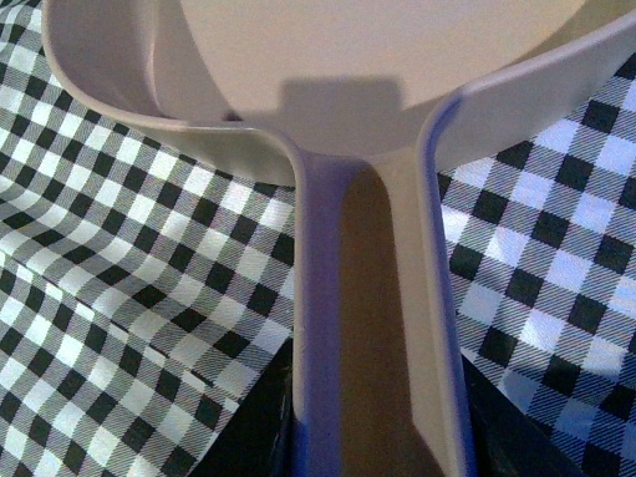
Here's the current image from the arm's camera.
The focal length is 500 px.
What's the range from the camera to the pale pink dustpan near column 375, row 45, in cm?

18.2 centimetres

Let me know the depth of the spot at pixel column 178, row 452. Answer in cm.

17.9 centimetres

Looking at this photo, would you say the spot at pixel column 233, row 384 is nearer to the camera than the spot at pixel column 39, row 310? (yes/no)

Yes

